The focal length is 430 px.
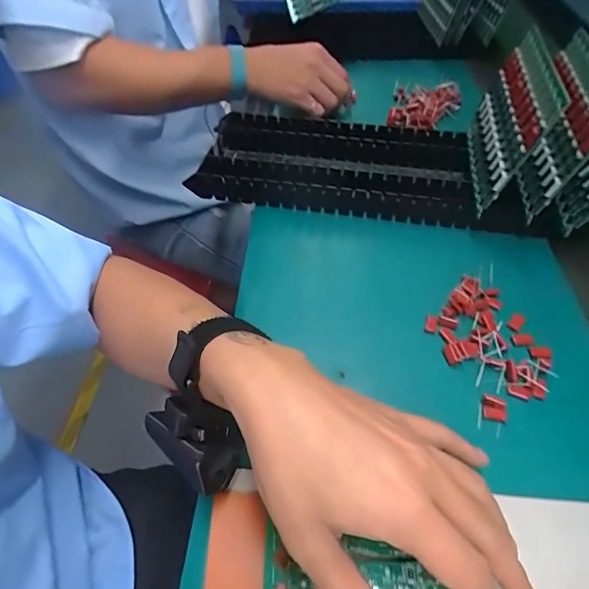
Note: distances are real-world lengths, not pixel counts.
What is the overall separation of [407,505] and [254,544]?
123 millimetres

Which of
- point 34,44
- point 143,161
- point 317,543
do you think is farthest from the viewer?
point 143,161

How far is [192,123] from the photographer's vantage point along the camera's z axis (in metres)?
0.627

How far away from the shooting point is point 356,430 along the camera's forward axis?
208 mm

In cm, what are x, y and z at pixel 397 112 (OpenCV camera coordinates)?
(13.7, -24.2, 56.8)

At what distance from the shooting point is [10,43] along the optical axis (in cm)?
47.2

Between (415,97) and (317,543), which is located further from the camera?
(415,97)

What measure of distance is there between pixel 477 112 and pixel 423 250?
0.198 m

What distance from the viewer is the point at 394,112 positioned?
571 mm

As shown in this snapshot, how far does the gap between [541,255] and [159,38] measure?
0.533 metres

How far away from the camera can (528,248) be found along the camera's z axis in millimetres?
410

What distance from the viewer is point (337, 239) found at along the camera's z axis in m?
0.443

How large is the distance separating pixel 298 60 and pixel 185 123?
19.4cm

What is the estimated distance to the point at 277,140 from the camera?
503mm

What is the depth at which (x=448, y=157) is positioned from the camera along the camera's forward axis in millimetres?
485

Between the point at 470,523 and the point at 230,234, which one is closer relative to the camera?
the point at 470,523

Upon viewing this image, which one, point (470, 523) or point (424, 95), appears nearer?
point (470, 523)

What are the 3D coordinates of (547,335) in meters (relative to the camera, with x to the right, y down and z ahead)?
(0.227, 0.037, 0.382)

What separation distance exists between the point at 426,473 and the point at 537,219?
12.72 inches

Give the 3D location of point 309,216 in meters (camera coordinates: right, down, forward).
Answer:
(0.016, -0.084, 0.460)

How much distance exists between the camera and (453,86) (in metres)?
0.601

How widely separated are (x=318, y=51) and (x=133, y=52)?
22.4cm

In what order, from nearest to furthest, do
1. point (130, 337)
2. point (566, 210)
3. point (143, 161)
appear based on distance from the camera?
point (130, 337)
point (566, 210)
point (143, 161)
